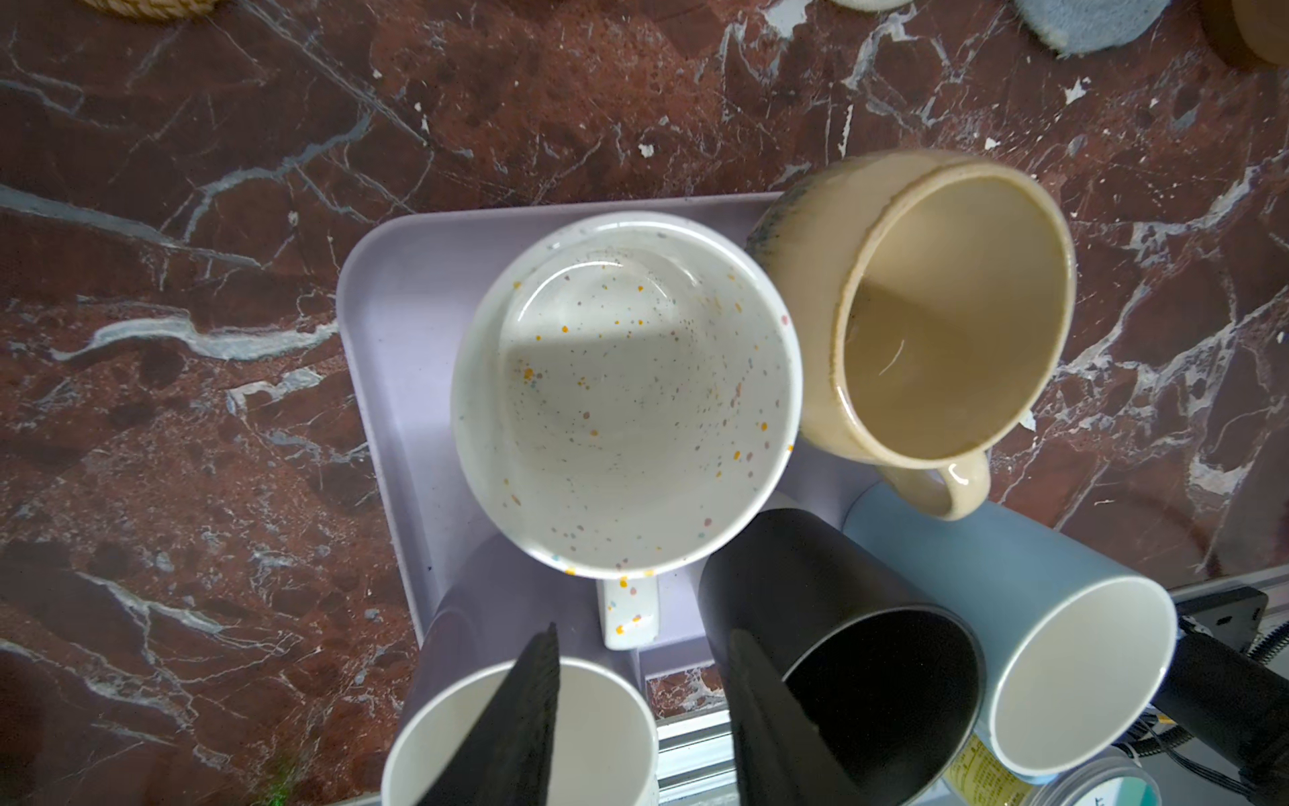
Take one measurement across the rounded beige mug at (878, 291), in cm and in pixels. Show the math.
Real size ≈ 10.6 cm
Opposite edges: (755, 226), (1047, 381)
Size in pixels = √((1047 − 755)² + (381 − 226)²) = 331 px
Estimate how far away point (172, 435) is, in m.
0.179
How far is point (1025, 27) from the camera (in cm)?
20.9
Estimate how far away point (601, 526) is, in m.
0.136
